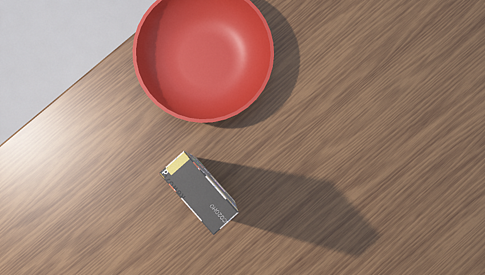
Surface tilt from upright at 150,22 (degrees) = 25
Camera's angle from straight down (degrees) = 4
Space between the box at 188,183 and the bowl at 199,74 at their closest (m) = 0.029
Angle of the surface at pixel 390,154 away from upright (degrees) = 90
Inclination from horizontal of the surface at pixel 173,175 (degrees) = 0
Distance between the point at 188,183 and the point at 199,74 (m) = 0.171
